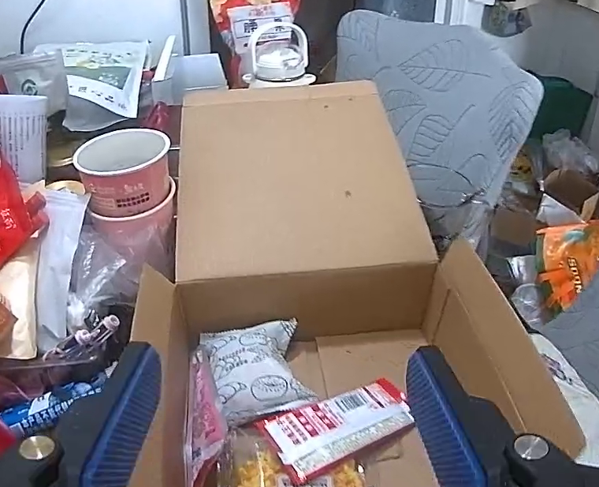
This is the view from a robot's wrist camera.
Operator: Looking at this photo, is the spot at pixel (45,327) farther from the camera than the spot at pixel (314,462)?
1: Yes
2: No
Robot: 1
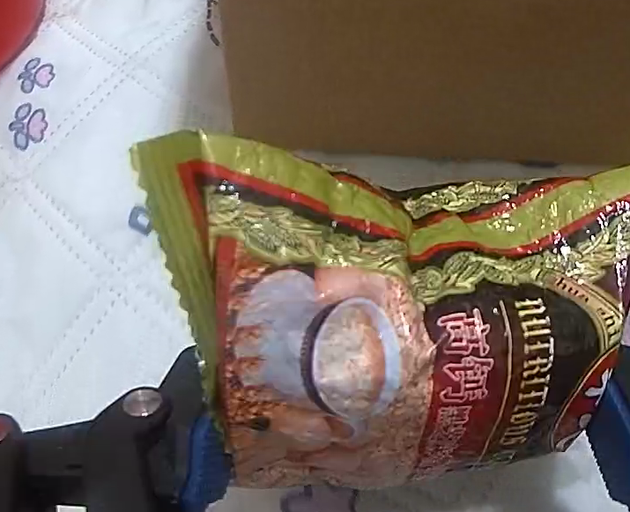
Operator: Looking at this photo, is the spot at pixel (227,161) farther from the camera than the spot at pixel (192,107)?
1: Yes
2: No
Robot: 2
